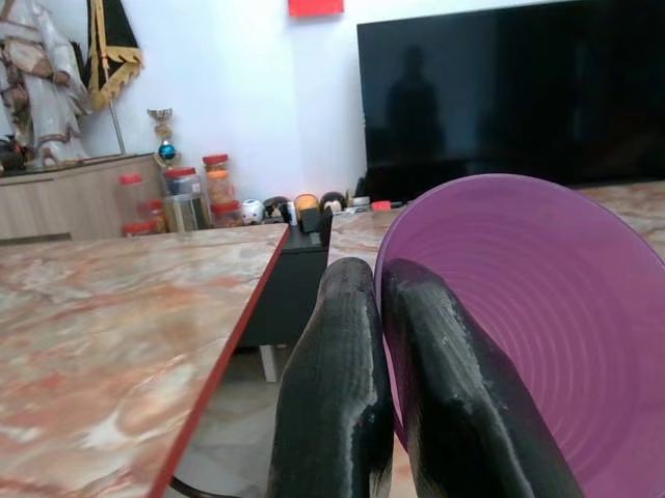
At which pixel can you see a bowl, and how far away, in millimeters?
(519, 311), 135 millimeters

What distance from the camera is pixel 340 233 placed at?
2.800 feet

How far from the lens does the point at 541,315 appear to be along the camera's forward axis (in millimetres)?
131

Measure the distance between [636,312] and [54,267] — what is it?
3.206 ft

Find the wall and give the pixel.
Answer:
(250, 94)

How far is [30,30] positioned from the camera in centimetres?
138.0

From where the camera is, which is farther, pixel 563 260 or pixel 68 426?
pixel 68 426

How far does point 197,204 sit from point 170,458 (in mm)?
1201

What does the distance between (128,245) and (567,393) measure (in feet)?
3.223

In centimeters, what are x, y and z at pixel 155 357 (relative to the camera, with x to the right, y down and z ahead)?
(-18.8, 12.0, 44.9)

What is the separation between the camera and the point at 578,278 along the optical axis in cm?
12.2

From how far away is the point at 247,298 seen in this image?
0.581 meters

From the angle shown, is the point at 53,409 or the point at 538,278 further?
the point at 53,409

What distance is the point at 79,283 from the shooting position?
2.380ft

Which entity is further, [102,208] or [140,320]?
[102,208]

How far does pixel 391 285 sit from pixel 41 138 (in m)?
1.703

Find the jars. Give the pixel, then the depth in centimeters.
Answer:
[186,196], 143.7 centimeters

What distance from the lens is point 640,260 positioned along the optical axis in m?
0.108

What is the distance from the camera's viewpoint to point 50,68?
140.3 centimetres

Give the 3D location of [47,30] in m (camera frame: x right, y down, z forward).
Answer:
(-0.953, -0.718, 1.418)
